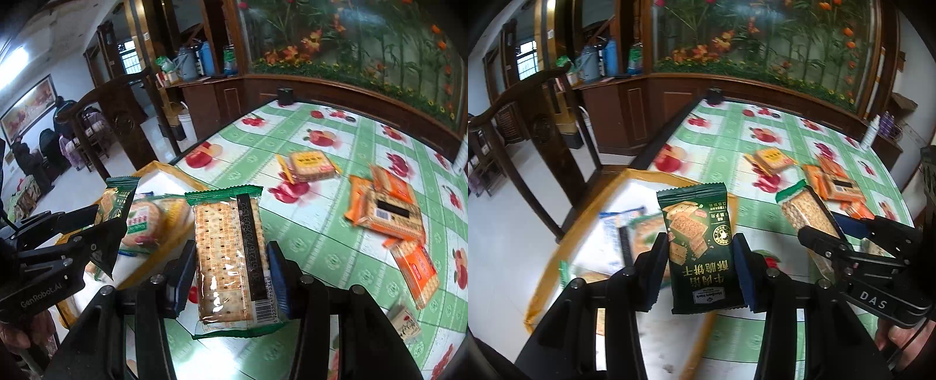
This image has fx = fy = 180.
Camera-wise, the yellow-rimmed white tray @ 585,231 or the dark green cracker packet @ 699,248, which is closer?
It's the dark green cracker packet.

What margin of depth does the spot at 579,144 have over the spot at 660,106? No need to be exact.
Roughly 32 cm farther from the camera.

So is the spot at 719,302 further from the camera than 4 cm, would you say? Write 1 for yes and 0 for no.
1

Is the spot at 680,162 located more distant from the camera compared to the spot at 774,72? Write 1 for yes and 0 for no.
0

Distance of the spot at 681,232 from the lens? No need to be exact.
Roughly 12 cm from the viewpoint.

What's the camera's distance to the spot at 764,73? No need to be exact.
I'd say 102 cm.

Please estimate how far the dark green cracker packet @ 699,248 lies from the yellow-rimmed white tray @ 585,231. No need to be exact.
Looks like 18 cm.

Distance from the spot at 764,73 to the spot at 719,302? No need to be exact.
Straight line: 137 cm.

